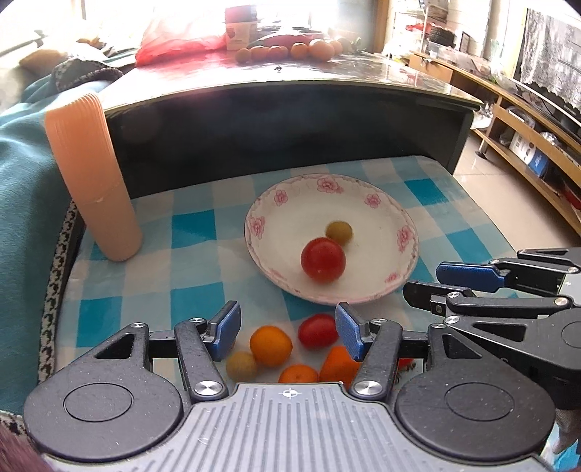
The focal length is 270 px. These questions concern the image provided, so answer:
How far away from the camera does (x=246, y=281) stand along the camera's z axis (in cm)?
27.1

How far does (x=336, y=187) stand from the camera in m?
0.34

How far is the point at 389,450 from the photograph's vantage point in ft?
0.12

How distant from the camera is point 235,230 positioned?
0.32 meters

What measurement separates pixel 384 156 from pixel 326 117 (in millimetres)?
136

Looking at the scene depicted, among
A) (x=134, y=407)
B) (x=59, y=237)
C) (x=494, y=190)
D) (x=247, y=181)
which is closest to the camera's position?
(x=134, y=407)

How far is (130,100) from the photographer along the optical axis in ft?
0.81

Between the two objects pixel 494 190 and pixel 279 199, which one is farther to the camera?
pixel 494 190

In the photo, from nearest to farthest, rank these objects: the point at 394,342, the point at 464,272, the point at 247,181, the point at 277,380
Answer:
the point at 394,342 → the point at 464,272 → the point at 277,380 → the point at 247,181

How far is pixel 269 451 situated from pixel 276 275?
0.685 ft

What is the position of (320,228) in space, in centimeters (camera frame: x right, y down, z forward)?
(3.6, -1.9, 31.2)

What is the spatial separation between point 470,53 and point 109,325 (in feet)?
7.22

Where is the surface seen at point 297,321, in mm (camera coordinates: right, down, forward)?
(7, 71, 244)

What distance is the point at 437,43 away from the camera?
1.27 metres

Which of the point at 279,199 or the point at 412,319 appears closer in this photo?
the point at 412,319

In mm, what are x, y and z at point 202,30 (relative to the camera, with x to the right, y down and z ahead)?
(-227, -556, 511)

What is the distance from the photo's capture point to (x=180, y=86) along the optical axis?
267 millimetres

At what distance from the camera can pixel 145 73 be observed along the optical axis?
0.40 m

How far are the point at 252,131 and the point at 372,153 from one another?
19.6 centimetres

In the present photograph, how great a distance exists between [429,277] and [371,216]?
0.10 m

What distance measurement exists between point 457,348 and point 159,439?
8.9 centimetres

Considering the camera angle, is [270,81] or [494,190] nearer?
[270,81]

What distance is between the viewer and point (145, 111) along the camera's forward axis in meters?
0.26
